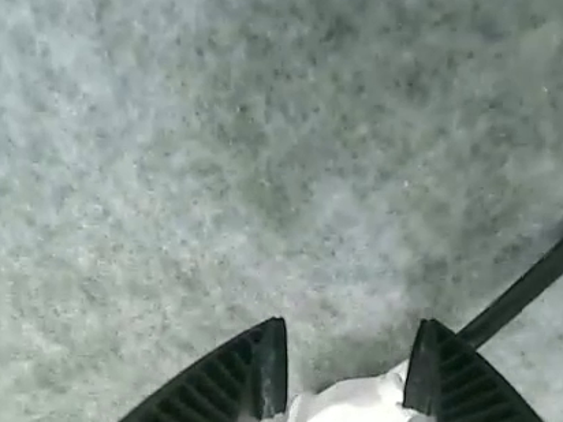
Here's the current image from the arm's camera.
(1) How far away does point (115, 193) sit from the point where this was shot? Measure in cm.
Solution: 14.6
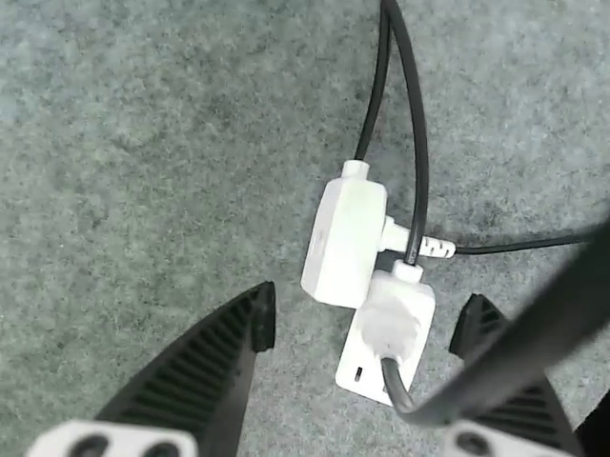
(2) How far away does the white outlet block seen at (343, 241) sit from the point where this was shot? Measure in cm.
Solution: 16.7
